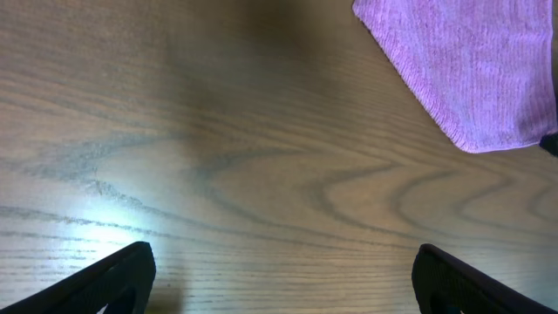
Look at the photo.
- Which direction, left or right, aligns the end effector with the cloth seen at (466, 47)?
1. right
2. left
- 1.
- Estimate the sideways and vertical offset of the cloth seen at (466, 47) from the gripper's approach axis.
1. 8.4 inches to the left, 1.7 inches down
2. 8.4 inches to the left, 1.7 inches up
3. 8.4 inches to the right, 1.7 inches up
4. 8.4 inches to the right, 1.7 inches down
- 3.
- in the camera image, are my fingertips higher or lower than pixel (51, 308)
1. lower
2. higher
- 2.
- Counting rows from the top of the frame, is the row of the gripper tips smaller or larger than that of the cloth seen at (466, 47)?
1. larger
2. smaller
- 1.
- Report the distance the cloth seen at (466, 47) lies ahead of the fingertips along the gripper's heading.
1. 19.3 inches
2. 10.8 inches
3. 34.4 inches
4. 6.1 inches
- 2.
